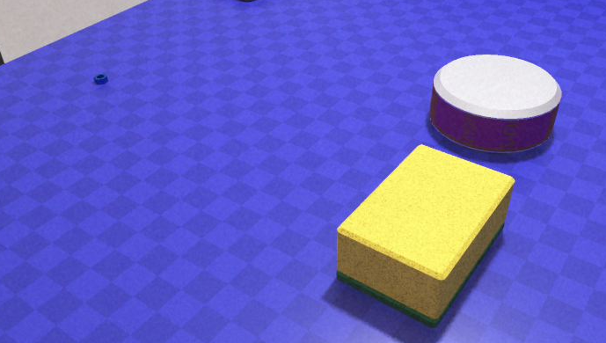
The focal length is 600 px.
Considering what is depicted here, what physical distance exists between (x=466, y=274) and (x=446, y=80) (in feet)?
0.52

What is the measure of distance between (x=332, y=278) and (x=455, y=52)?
28.4 centimetres

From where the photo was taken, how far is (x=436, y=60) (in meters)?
0.52

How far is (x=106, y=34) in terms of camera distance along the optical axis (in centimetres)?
57.4

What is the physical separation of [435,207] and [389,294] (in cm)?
5.0

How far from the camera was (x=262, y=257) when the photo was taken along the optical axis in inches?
13.26

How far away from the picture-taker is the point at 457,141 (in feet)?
1.34

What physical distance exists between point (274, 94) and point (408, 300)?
23.2cm

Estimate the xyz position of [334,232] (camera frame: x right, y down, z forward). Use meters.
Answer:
(0.018, 0.036, 0.351)

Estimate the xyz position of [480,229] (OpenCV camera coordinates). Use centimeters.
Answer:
(8.8, 2.8, 30.0)

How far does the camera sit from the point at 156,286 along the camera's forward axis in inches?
12.66

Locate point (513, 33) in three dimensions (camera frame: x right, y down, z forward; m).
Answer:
(0.192, -0.126, 0.552)

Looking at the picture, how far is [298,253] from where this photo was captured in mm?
338

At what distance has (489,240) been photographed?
1.076 feet

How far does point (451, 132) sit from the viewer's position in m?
0.41

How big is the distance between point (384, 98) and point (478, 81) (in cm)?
7.8

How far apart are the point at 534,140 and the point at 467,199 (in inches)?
4.51

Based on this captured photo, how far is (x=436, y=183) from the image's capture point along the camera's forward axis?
325mm
